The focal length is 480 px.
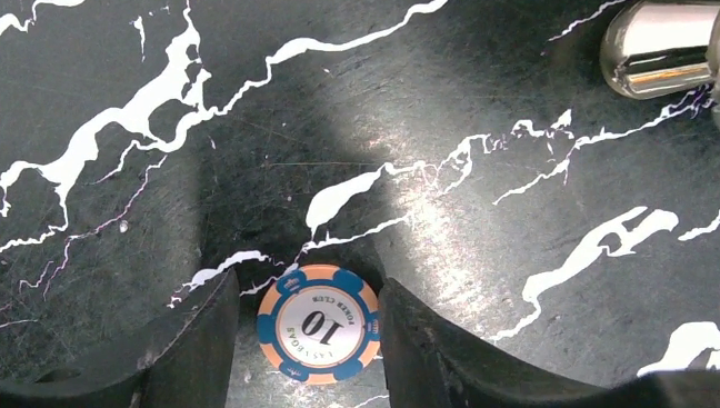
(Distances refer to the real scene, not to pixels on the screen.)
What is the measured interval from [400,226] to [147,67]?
88mm

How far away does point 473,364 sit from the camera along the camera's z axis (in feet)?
0.270

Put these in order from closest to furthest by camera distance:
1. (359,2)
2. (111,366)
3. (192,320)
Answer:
(111,366) < (192,320) < (359,2)

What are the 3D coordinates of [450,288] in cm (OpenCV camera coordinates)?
(2.8, 2.7, 15.5)

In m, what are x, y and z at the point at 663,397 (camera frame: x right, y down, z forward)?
(0.021, 0.013, 0.034)

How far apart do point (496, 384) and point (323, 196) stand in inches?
3.34

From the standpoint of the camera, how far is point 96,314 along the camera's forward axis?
0.470ft

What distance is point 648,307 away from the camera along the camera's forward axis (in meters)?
0.163

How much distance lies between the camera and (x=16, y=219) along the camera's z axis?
0.136 meters

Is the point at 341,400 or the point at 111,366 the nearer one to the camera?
the point at 111,366

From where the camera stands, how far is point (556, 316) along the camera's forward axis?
0.160 m

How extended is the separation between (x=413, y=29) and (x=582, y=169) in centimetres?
6.6

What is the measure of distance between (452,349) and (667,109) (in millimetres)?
111

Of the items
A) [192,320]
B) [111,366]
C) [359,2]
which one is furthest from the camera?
[359,2]

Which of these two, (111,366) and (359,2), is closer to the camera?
(111,366)

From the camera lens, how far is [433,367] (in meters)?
0.081

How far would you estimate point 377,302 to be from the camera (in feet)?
0.479

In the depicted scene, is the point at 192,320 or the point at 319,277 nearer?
the point at 192,320

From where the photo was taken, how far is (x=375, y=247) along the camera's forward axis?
0.150 m

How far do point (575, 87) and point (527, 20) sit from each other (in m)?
0.024

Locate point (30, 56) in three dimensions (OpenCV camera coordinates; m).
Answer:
(-0.094, -0.042, 0.129)

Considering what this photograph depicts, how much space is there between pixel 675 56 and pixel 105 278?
16.8cm

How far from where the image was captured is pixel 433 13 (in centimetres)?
14.0
